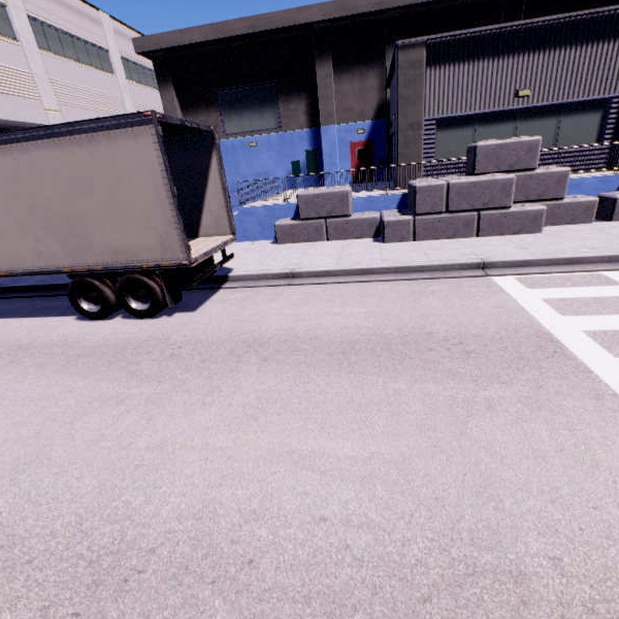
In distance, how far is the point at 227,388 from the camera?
192 inches

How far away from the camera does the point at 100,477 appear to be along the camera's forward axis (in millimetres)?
3637

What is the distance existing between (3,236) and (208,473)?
7.66 meters

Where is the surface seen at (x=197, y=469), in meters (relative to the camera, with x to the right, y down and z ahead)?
(-1.20, 1.72, 3.58)

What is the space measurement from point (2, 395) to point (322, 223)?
989 cm

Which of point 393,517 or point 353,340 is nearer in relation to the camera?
point 393,517

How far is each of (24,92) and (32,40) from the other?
330cm

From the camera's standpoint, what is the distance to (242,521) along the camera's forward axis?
118 inches

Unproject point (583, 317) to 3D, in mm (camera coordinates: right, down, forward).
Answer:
(4816, 130, 5687)

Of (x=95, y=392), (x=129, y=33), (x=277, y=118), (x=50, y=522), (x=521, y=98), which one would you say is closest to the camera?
(x=50, y=522)

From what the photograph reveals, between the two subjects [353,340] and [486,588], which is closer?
[486,588]

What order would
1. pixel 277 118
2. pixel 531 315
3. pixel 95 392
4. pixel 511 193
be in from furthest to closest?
pixel 277 118
pixel 511 193
pixel 531 315
pixel 95 392

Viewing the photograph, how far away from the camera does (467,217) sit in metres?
10.5

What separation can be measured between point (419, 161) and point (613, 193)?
21.6 ft

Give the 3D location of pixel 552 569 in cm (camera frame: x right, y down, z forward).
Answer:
(177, 189, 237)

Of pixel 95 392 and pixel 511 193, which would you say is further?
pixel 511 193

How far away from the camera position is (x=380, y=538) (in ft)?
8.91

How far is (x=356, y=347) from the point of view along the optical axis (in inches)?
220

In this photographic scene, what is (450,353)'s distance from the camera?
16.7 feet

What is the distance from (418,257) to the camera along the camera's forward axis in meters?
9.25

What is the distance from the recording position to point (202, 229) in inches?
372

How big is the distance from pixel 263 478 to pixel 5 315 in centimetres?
980

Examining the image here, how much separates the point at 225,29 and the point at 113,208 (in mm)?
18257
